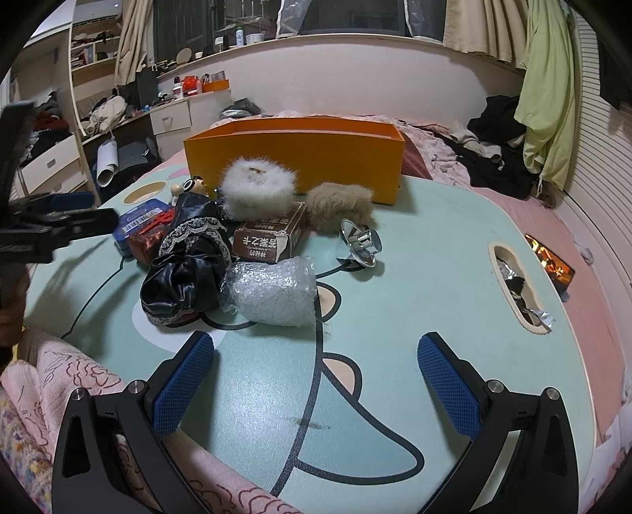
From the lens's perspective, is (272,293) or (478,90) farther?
(478,90)

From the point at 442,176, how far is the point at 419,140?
14.20 inches

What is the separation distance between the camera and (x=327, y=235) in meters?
0.184

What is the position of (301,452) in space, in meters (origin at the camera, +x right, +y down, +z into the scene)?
(-0.006, 0.072, 0.074)

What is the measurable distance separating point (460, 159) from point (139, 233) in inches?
40.53

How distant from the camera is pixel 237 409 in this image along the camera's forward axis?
8.7 centimetres

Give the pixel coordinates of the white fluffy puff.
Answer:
(257, 192)

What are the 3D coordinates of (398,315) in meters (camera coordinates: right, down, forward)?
(0.044, 0.027, 0.126)

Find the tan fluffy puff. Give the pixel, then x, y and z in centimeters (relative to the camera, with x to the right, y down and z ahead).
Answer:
[340,206], at (1.7, -4.4, 17.5)

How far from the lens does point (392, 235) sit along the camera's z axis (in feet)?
0.607

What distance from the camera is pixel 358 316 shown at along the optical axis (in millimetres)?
126

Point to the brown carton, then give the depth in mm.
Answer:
(273, 237), 150 mm

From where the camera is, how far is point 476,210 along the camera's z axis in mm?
228

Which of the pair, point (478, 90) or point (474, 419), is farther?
point (478, 90)

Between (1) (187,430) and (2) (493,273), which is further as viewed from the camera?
(2) (493,273)

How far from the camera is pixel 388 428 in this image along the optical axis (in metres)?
0.081

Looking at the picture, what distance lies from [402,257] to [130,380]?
0.187 meters

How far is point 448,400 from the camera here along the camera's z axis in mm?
70

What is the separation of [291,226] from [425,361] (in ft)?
0.368

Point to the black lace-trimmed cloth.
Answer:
(186,269)

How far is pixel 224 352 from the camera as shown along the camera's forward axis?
10.8 cm
